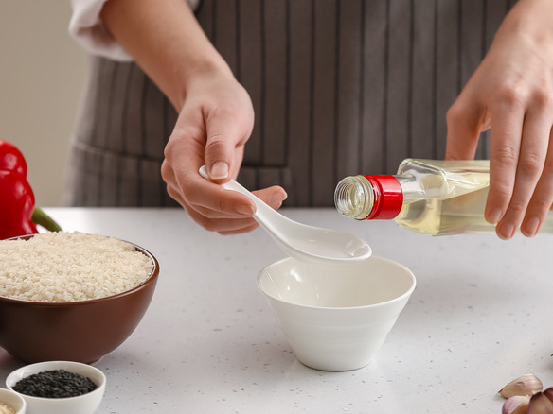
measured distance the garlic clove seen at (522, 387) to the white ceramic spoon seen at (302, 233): 18.8 cm.
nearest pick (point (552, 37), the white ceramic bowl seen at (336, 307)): The white ceramic bowl seen at (336, 307).
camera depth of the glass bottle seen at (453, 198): 87.9 cm.
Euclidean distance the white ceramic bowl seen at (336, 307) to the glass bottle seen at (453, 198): 13.2 cm.
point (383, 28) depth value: 114.6 cm.
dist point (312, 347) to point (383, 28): 46.0 cm.
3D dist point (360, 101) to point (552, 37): 25.6 cm.
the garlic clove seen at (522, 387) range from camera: 74.8 cm.
